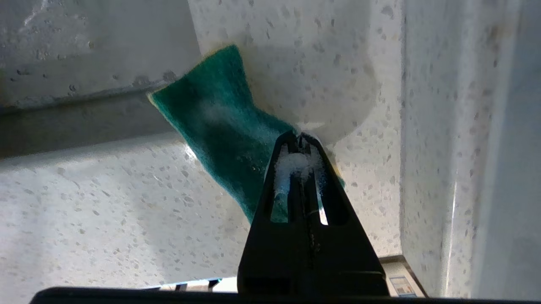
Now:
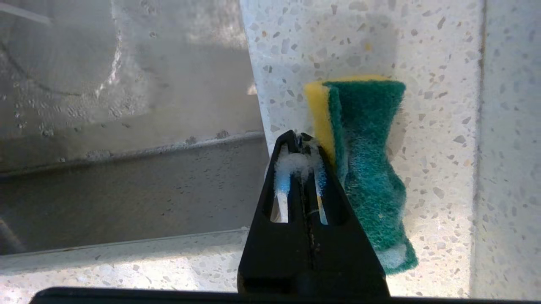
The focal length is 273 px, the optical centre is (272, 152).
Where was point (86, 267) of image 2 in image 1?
[3, 173]
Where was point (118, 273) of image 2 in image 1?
[41, 179]
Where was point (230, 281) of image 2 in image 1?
[163, 182]
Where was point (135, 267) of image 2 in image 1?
[60, 170]
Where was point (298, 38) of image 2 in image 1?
out of view
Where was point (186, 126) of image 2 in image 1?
[134, 66]
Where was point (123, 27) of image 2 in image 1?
out of view
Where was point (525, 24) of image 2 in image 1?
out of view
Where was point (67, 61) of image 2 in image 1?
out of view
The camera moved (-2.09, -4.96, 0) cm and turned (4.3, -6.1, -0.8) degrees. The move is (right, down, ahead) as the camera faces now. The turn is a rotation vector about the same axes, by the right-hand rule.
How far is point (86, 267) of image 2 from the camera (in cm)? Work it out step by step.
Same point in image 1: (3, 173)
Lens distortion: small
With the camera's turn undone = (3, 173) rotated by (-4.3, 6.1, 0.8) degrees = (53, 188)
Disparity in y = 188 - 267 = -79 px
Pixels from centre = 188 - 152 = 36 px
Depth = (focal length · move down - pixels from centre · move ahead) / disparity = (273 · (-4.96) - 36 · 0) / (-79) = (-1354.08 - 0) / (-79) = -1354.08 / (-79) = 17.1 cm
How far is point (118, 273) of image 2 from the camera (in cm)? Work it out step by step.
Same point in image 1: (41, 179)
Lens distortion: small
With the camera's turn undone = (41, 179) rotated by (-4.3, 6.1, 0.8) degrees = (85, 194)
Disparity in y = 194 - 273 = -79 px
Pixels from centre = 194 - 152 = 42 px
Depth = (focal length · move down - pixels from centre · move ahead) / disparity = (273 · (-4.96) - 42 · 0) / (-79) = (-1354.08 - 0) / (-79) = -1354.08 / (-79) = 17.1 cm
